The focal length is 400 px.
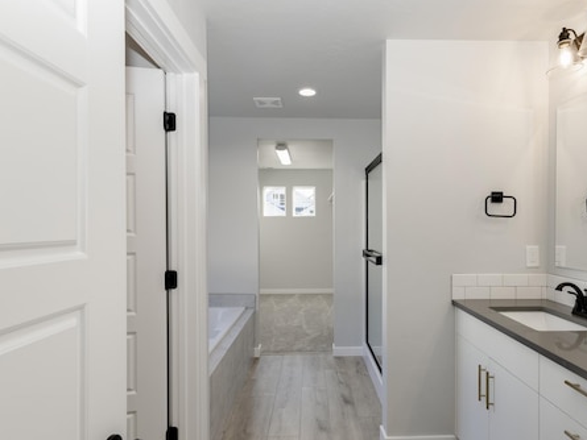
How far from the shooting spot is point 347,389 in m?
3.22

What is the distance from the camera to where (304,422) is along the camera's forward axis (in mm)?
2689

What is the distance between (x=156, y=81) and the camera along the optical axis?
1896mm

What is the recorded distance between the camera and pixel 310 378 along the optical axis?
3478 mm

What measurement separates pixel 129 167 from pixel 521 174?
2105mm

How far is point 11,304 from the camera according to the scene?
23.8 inches

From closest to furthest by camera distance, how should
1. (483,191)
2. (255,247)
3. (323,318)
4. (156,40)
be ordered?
(156,40)
(483,191)
(255,247)
(323,318)

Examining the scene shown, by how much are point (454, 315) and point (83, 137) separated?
2120mm

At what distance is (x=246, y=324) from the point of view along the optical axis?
11.9 feet

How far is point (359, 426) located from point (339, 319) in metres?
1.52

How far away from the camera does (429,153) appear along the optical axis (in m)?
2.30

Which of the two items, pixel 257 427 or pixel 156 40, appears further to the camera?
pixel 257 427

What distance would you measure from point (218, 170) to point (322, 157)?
276 centimetres

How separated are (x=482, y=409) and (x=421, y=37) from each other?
6.71 ft

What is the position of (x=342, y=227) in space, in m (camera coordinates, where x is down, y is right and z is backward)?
(0.08, 0.51, -4.07)

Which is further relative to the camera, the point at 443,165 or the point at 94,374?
the point at 443,165

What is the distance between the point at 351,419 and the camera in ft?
8.86

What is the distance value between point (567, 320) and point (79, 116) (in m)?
2.08

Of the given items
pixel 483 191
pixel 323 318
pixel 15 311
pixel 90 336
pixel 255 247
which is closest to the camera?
pixel 15 311

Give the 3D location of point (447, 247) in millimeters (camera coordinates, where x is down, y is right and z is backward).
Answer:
(161, 913, -2284)

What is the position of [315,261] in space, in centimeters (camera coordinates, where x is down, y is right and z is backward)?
(85, 48, -809)

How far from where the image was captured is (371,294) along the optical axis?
3.67 metres

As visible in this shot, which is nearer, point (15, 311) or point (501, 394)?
point (15, 311)
